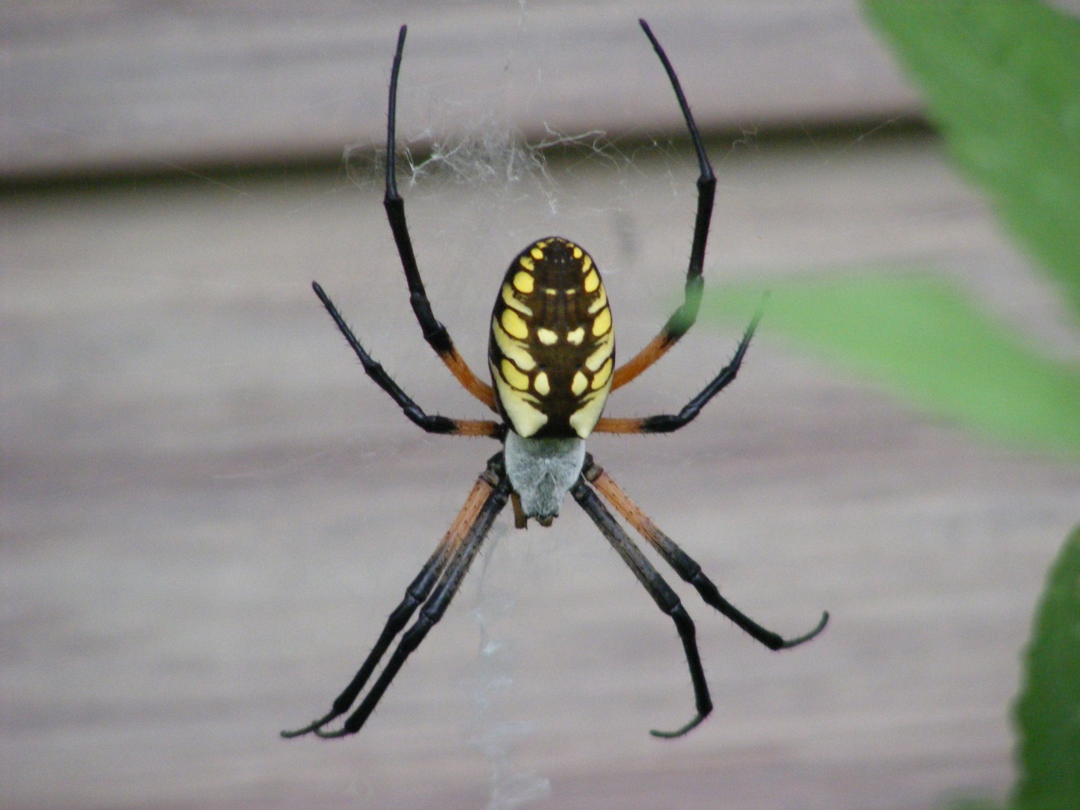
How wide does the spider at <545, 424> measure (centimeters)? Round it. 4
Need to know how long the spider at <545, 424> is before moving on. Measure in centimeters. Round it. 6
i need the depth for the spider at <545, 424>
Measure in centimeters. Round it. 12
